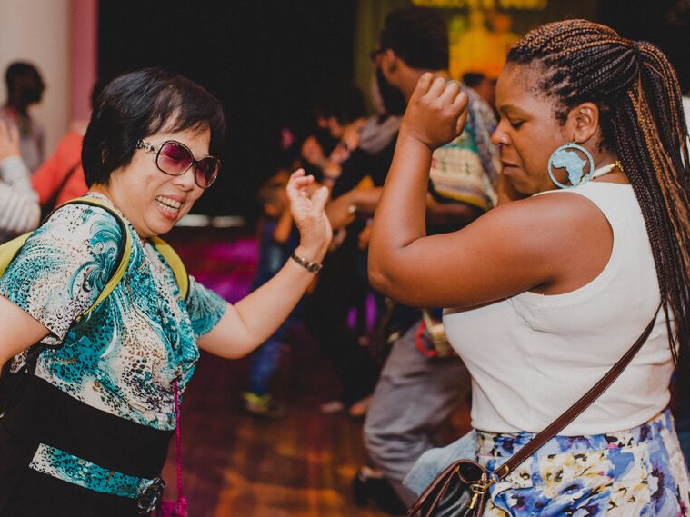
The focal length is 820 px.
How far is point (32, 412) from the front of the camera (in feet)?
4.85

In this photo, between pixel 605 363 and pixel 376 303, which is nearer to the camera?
pixel 605 363

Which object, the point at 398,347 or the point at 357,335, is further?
the point at 357,335

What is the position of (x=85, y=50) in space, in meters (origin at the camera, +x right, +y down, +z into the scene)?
(-2.89, -2.32, 9.03)

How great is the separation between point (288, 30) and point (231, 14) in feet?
3.44

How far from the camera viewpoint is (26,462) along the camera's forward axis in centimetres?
148

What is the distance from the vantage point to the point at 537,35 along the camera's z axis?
1.53m

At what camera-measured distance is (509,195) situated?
6.44 feet

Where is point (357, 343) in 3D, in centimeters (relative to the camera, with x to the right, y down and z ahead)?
(8, 51, 489)

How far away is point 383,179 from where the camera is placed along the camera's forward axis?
125 inches

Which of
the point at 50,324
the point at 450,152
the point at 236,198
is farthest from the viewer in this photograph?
the point at 236,198

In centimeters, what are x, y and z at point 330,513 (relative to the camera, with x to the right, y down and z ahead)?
(-6, 114, 363)

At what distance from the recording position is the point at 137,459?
1.57 m

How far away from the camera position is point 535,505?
4.80ft

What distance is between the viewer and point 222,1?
14.0m

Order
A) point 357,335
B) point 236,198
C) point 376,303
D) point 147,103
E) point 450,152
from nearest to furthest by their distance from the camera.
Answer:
point 147,103 → point 450,152 → point 376,303 → point 357,335 → point 236,198

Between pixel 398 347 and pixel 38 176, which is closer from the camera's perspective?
pixel 398 347

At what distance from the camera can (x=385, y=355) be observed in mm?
3195

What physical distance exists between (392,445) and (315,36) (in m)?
11.7

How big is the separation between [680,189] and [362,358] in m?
3.60

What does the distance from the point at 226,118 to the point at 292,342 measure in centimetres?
528

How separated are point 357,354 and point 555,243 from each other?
3.67 meters

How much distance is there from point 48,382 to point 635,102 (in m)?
1.19
